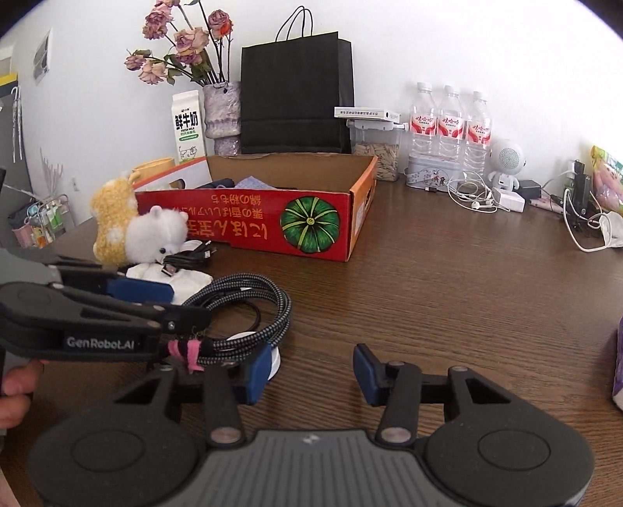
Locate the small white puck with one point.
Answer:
(275, 361)

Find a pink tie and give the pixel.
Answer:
(194,350)

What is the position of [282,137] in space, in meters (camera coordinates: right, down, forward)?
(-0.068, -0.326, 0.600)

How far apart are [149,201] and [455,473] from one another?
1.258 feet

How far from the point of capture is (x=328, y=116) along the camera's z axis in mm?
533

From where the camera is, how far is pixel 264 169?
488mm

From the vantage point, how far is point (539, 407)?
0.436 ft

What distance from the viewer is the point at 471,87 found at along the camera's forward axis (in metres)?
0.467

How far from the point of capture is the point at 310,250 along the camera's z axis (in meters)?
0.289

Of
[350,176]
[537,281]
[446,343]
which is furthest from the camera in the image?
[350,176]

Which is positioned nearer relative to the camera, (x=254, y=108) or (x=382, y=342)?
(x=382, y=342)

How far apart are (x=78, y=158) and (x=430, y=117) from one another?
167.7 centimetres

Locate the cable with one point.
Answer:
[249,312]

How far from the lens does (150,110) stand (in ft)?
2.607

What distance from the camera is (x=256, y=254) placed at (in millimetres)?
305

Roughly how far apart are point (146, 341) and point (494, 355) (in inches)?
8.68

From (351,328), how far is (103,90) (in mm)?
1418

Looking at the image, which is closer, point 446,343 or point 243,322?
point 446,343

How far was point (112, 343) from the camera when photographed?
0.105m

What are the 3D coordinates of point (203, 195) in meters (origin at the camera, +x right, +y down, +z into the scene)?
(-0.116, -0.092, 0.285)
